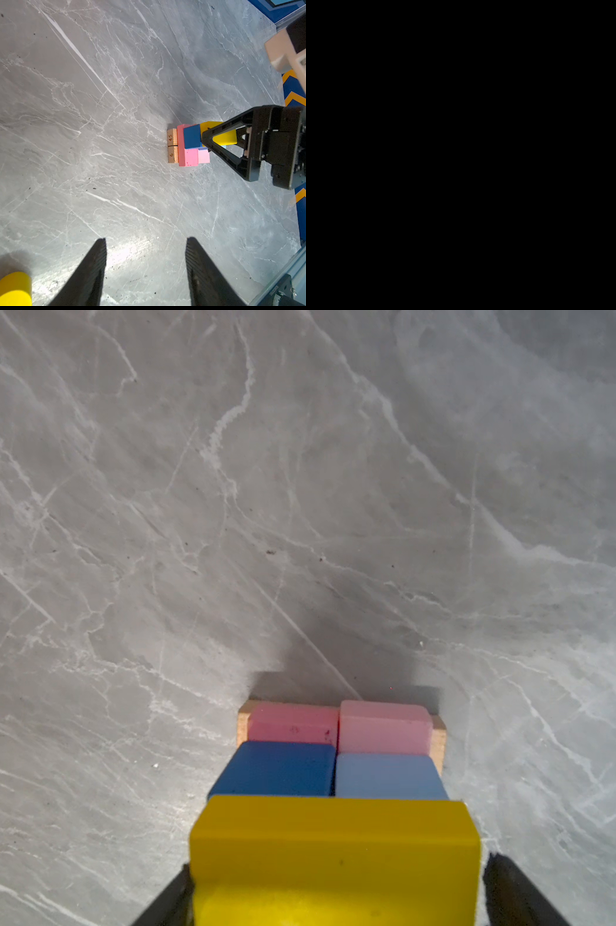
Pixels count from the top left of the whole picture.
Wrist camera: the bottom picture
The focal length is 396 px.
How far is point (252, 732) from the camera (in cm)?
12.5
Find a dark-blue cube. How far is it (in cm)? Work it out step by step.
Position in the image: (274, 767)
Edge pixels: (224, 770), (333, 766)
Apparent span = sqrt((333 - 224)^2 + (770 - 766)^2) = 109 px
Actual span: about 3.0 cm
Distance from the camera = focal length * actual span / apparent span = 396 * 3.0 / 109 = 10.9 cm
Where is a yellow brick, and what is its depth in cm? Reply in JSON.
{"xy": [334, 877], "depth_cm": 8.3}
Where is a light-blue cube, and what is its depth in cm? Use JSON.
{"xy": [387, 774], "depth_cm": 11.2}
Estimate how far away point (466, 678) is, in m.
0.151
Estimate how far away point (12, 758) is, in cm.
16.0
